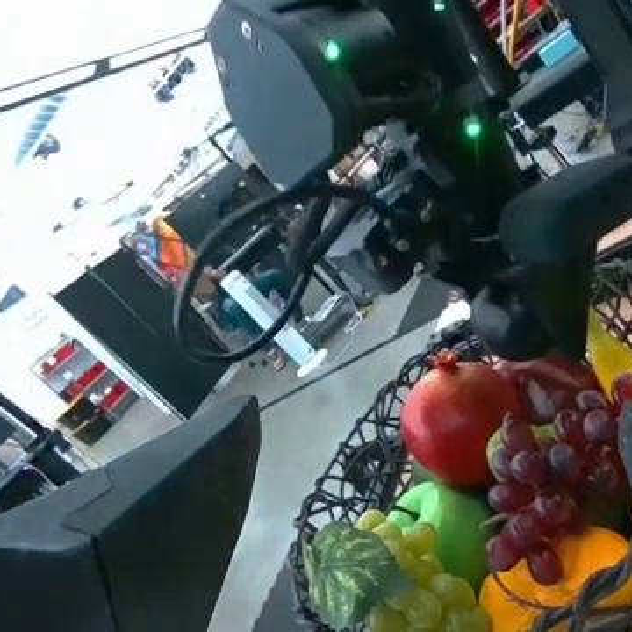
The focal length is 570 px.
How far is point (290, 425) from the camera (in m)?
3.40
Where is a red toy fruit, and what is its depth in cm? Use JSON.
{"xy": [452, 418], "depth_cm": 35.3}
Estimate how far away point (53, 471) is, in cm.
283.4
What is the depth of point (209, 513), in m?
0.08
